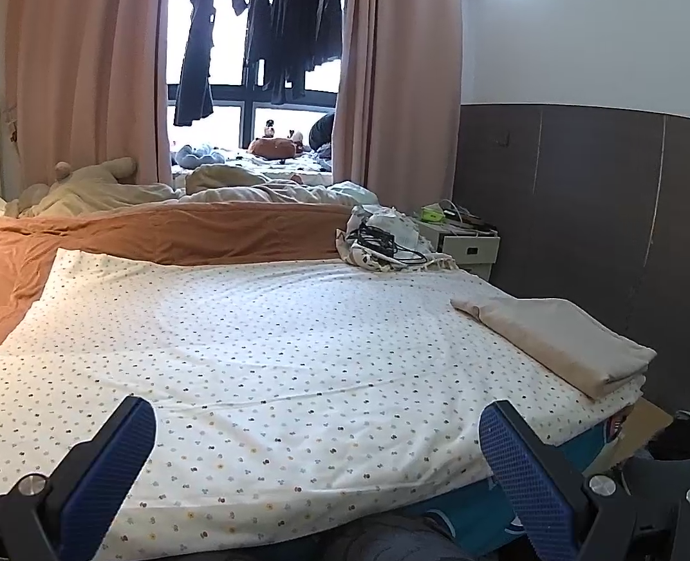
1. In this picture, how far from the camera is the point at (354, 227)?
131 cm
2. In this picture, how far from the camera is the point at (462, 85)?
215 cm
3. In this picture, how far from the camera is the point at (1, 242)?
82 cm
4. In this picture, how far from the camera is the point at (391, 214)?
139 cm
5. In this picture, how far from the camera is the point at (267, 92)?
248 cm
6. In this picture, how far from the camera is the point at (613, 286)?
138 cm
